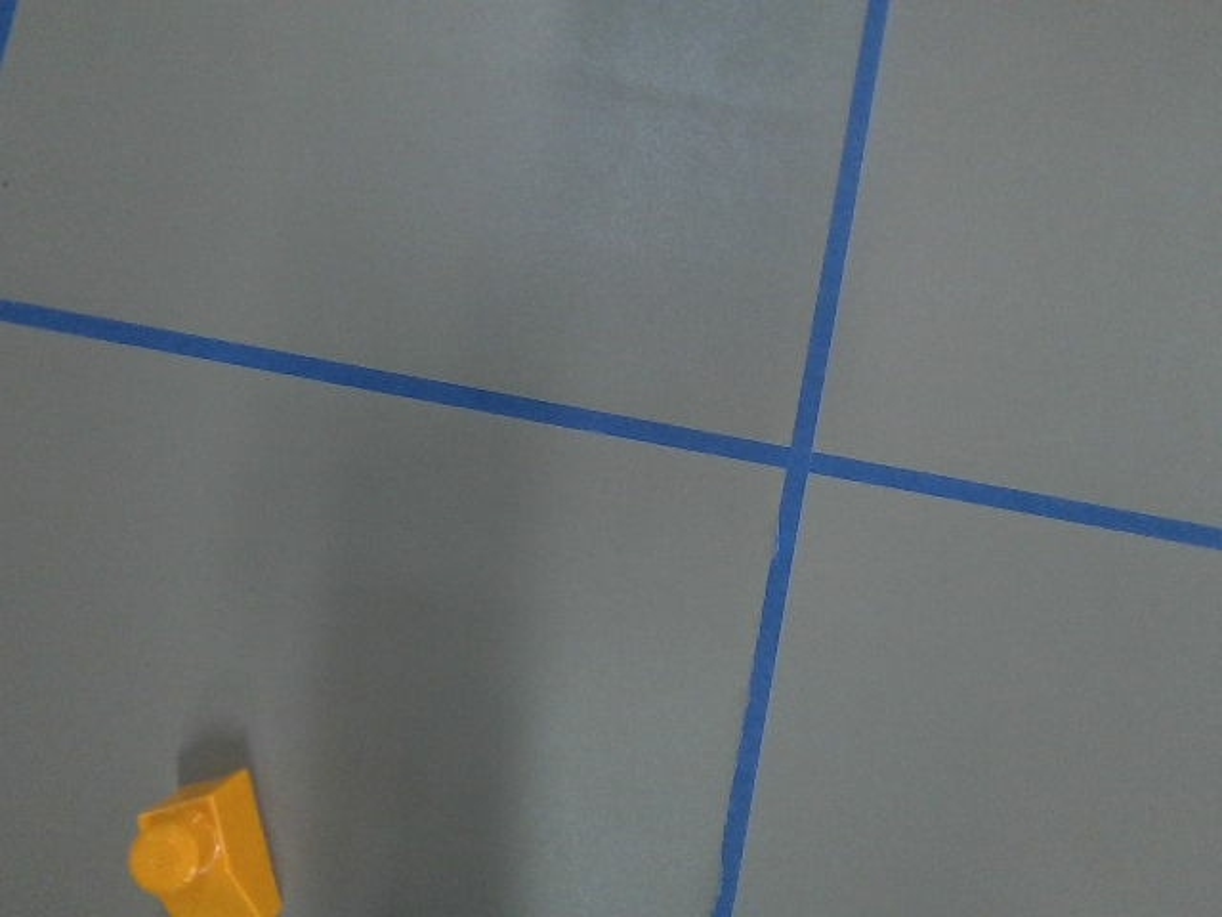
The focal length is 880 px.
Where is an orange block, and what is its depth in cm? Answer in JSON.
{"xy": [201, 856], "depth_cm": 34.3}
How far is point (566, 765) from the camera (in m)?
0.393
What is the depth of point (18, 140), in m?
0.403
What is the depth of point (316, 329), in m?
0.402
